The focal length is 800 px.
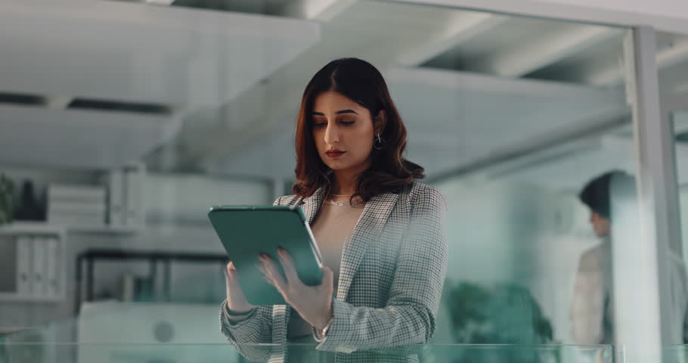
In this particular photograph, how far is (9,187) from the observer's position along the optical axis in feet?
10.2

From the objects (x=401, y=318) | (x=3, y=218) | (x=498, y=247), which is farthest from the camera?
(x=498, y=247)

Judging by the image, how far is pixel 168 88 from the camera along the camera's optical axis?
3307mm

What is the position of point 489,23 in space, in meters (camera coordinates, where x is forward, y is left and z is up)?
(3.80, -0.69, 0.75)

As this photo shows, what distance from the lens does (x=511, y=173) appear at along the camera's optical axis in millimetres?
3730

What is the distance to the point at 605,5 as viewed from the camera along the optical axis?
3936 millimetres

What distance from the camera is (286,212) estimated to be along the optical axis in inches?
47.4

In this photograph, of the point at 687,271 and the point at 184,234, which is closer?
the point at 184,234

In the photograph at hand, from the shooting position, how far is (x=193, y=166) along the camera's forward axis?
130 inches

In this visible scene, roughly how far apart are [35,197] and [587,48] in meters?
2.67

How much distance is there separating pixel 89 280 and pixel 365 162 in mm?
1982

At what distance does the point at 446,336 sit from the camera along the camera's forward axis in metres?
3.49

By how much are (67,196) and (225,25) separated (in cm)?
97

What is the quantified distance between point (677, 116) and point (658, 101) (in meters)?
0.13

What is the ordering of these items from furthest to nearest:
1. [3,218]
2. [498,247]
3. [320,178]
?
[498,247] > [3,218] > [320,178]

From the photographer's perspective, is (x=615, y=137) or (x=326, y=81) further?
(x=615, y=137)

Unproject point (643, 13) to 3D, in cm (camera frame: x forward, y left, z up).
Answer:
(400, -150, 84)

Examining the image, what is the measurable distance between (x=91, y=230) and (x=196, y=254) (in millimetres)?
428

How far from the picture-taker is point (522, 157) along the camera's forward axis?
149 inches

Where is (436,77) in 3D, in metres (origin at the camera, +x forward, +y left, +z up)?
(3.71, -0.43, 0.48)

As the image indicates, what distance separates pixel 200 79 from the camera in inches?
133

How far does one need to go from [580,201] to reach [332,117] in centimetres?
268
